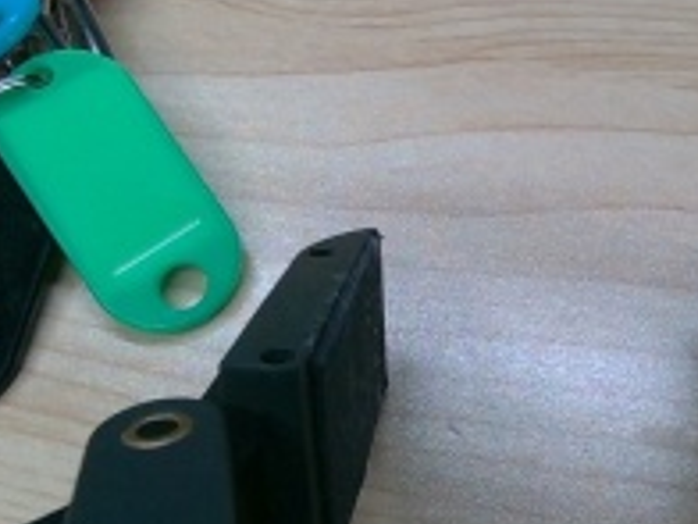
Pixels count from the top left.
- the spot at <653, 115> depth (from camera): 127 mm
- nearer item, the spot at <503, 522> vs the spot at <432, 87>: the spot at <503, 522>
- the spot at <486, 8> z-depth: 144 mm
- the spot at <208, 486>-to-spot at <407, 98> depth gap: 77 mm
